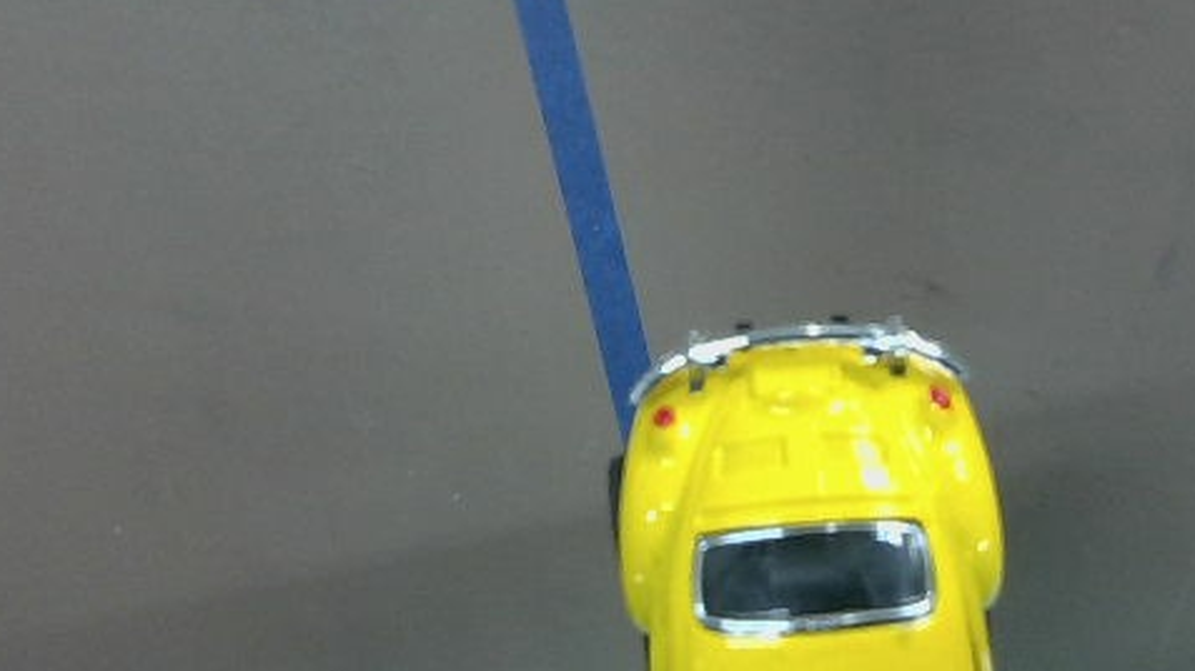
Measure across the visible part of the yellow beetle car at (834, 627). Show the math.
True span ≈ 4.1 cm
Edges: (644, 633), (985, 624)
Apparent span = √((985 − 644)² + (633 − 624)²) = 341 px
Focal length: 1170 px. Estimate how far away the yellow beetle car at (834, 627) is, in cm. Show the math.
Depth = focal length × true span / apparent span = 1170 × 4.1 / 341 = 14.1 cm
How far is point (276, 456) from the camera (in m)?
0.257
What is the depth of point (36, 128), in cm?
24.3
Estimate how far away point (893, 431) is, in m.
0.140
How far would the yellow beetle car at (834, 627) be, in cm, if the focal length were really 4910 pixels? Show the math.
Depth = focal length × true span / apparent span = 4910 × 4.1 / 341 = 59.0 cm
